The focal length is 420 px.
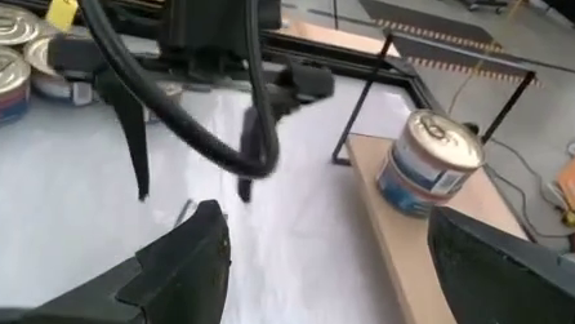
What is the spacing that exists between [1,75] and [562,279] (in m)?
0.477

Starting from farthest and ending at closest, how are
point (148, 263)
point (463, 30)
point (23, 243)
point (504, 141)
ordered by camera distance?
point (463, 30), point (504, 141), point (23, 243), point (148, 263)

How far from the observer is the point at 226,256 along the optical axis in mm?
99

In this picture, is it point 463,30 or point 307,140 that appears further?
point 463,30

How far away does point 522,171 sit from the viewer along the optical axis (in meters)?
2.551

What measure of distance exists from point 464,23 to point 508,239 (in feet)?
16.100

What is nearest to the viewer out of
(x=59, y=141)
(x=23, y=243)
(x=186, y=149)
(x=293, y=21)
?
(x=23, y=243)

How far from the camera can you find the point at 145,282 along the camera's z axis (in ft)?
0.213

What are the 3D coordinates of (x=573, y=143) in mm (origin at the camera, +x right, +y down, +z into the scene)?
(2142, -136, 3034)

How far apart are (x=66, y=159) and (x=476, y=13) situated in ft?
17.348

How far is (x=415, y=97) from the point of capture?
2.393 feet

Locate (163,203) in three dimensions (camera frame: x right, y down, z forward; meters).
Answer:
(-0.121, 0.040, 0.412)

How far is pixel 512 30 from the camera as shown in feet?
15.476

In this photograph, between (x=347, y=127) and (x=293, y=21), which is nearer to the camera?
(x=347, y=127)

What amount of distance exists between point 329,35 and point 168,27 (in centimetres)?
60.6

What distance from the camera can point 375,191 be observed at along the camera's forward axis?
45.1 cm

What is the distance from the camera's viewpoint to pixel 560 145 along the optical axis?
295.8 cm

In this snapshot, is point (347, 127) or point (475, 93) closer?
point (347, 127)

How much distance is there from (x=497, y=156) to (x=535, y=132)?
2.262ft

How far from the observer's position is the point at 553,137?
3019 mm

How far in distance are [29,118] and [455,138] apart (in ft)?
1.444

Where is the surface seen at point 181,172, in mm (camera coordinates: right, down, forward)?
(-112, 11, 446)

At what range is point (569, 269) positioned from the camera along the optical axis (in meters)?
0.070
